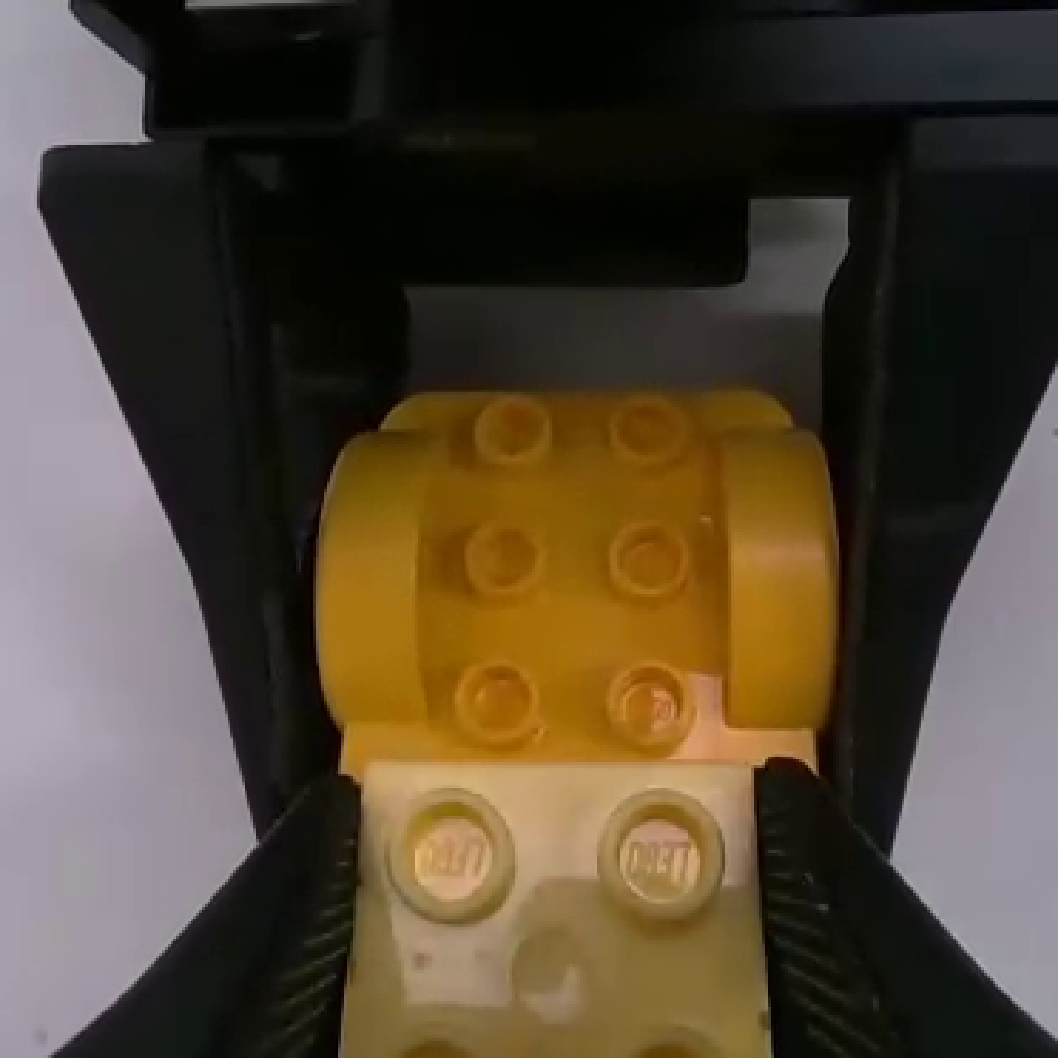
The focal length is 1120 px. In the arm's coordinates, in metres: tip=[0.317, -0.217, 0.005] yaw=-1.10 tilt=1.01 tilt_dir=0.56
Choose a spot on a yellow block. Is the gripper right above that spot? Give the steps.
Yellow block: pixel (558, 931)
Going straight down, the gripper lands at: (558, 831)
Offset right in the picture ≈ 0.000 m
Offset up in the picture ≈ -0.008 m
Picture right, in the arm's axes = (cos(yaw), sin(yaw)) = (cos(-1.10), sin(-1.10)) = (0.454, -0.891)
Picture up, in the arm's axes = (-sin(yaw), cos(yaw)) = (0.891, 0.454)
Move = offset right * picture right + offset up * picture up = 0.000 * (0.454, -0.891) + (-0.008) * (0.891, 0.454) = (-0.007, -0.004) m
Target = tip + move = (0.317, -0.217) + (-0.007, -0.004) = (0.310, -0.221) m
Length of the move = sqrt((-0.007)^2 + (-0.004)^2) = 0.008 m
Lined up (within 0.02 m)? 0.008 < 0.02, so yes
